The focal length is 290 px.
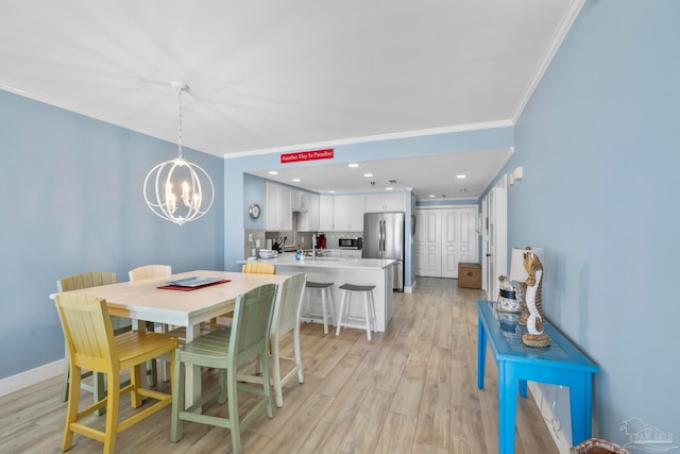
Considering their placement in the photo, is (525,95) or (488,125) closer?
(525,95)

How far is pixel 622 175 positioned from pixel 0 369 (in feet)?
14.3

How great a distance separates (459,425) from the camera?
1.99 m

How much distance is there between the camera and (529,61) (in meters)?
2.07

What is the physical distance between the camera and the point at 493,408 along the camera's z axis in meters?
2.17

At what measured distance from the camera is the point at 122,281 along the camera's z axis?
3305 mm

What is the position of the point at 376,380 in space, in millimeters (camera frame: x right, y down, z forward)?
(331, 1381, 2611)

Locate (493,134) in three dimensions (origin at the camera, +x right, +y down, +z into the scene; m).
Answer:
(1.70, -1.02, 3.20)

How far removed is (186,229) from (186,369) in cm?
257

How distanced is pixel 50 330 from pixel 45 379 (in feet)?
1.41

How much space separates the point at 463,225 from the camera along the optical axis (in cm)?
810

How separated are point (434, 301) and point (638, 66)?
493 centimetres

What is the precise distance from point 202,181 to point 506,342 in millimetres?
4322

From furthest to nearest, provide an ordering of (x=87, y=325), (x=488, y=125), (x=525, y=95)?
(x=488, y=125)
(x=525, y=95)
(x=87, y=325)

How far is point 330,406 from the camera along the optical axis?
2.20 meters

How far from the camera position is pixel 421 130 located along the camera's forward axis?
3.44 m

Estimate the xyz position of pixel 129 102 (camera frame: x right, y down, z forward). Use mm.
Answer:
(-2010, -1185, 2758)

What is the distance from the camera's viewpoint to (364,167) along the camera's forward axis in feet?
13.9

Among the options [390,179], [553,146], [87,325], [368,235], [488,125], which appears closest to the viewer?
[87,325]

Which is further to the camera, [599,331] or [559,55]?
[559,55]

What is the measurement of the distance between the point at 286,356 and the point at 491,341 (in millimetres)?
2163

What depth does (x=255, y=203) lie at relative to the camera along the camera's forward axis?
16.2ft
